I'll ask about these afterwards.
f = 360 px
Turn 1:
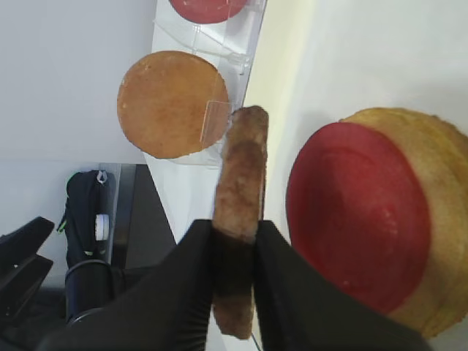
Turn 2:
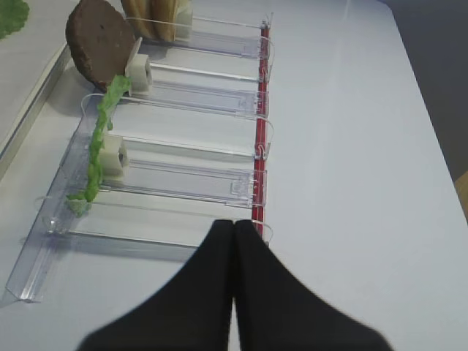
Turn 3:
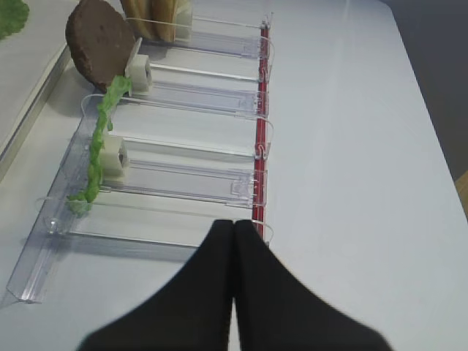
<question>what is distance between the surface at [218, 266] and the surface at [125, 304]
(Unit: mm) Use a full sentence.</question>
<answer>Measured in 3D, the distance from the surface at [218, 266] to the surface at [125, 304] is 213 millimeters.</answer>
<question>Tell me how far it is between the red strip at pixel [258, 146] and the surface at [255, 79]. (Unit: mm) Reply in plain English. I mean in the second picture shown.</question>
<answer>Straight-line distance, the red strip at pixel [258, 146] to the surface at [255, 79]: 106 millimeters.</answer>
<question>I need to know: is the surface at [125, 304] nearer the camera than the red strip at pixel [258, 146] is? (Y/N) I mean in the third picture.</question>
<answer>Y</answer>
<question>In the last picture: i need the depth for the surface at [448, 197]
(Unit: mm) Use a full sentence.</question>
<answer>The depth at the surface at [448, 197] is 362 millimeters.</answer>
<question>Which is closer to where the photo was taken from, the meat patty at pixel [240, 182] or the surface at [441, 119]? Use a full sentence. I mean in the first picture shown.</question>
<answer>Of the meat patty at pixel [240, 182] and the surface at [441, 119], the shallower in depth is the meat patty at pixel [240, 182].</answer>
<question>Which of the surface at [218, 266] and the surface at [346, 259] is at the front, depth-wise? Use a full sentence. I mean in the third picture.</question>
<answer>Of the surface at [218, 266] and the surface at [346, 259], nearest the camera position is the surface at [218, 266].</answer>
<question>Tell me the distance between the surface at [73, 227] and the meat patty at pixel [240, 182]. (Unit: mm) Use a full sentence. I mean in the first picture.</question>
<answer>The Euclidean distance from the surface at [73, 227] to the meat patty at pixel [240, 182] measures 1429 millimeters.</answer>
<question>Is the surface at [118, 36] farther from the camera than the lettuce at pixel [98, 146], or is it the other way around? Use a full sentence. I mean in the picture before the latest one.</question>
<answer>Between the surface at [118, 36] and the lettuce at pixel [98, 146], the more distant from the lens is the surface at [118, 36].</answer>
